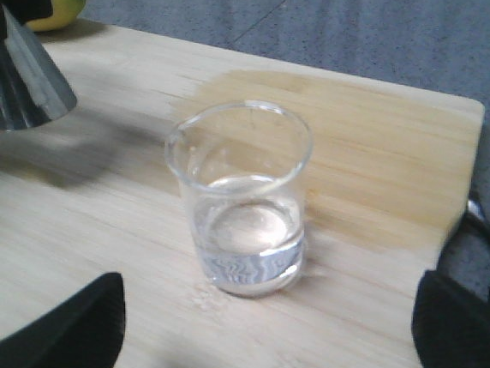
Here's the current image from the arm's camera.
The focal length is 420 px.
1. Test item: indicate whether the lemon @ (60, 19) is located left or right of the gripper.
The lemon @ (60, 19)? left.
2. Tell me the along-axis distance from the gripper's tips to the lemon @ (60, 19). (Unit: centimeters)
25.7 cm ahead.
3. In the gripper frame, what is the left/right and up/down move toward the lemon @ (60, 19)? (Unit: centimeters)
It's 16.5 cm left and 7.7 cm up in the gripper's frame.
